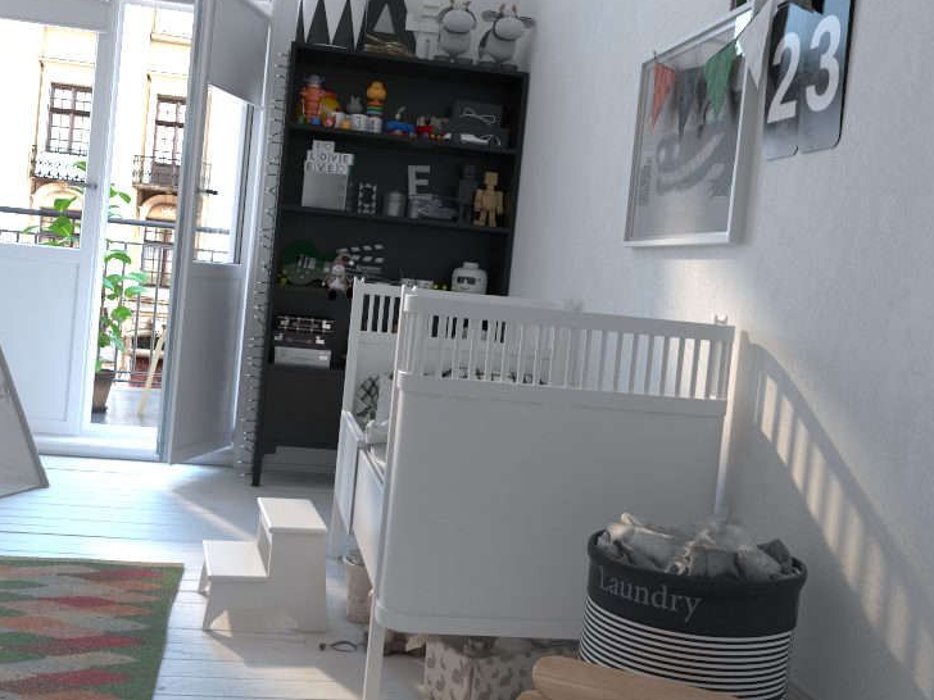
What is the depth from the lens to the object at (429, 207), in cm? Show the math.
Edges: (405, 207), (459, 211)
True size across the line of sight ≈ 21.1 cm
Size in pixels = √((459 - 405)² + (211 - 207)²) = 54 px
Focal length ≈ 1140 px
Distance from the camera = focal length · true size / size in pixels = 1140 · 21.1 / 54 = 445.4 cm
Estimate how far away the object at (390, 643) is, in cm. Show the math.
Edges: (319, 644), (424, 649)
True size across the line of sight ≈ 24.0 cm
Size in pixels = √((424 - 319)² + (649 - 644)²) = 105 px
Distance from the camera = focal length · true size / size in pixels = 1140 · 24.0 / 105 = 260.6 cm
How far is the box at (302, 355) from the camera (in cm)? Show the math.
Edges: (274, 354), (330, 358)
True size across the line of sight ≈ 22.1 cm
Size in pixels = √((330 - 274)² + (358 - 354)²) = 56 px
Distance from the camera = focal length · true size / size in pixels = 1140 · 22.1 / 56 = 449.9 cm
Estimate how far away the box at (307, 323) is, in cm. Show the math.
Edges: (275, 323), (332, 326)
True size across the line of sight ≈ 22.6 cm
Size in pixels = √((332 - 275)² + (326 - 323)²) = 57 px
Distance from the camera = focal length · true size / size in pixels = 1140 · 22.6 / 57 = 452.0 cm
